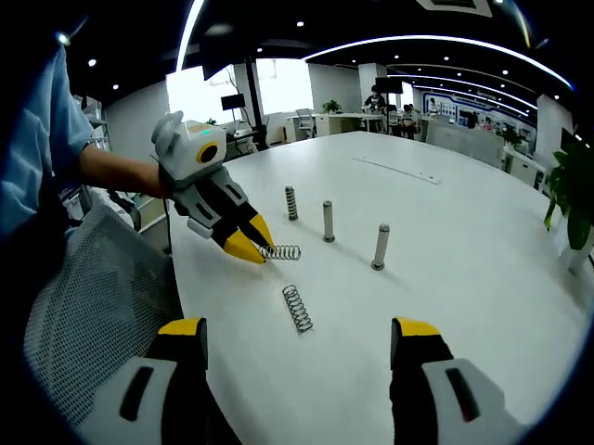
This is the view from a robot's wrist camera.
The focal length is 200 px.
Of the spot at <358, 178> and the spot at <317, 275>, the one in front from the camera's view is the spot at <317, 275>.
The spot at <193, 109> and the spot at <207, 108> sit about 322 mm from each other.
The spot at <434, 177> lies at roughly 435 mm from the camera.
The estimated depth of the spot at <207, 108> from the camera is 3351 mm.
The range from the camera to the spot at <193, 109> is 3195 mm.
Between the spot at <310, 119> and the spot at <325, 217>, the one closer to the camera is the spot at <325, 217>.
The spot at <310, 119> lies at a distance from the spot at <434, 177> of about 4125 mm.
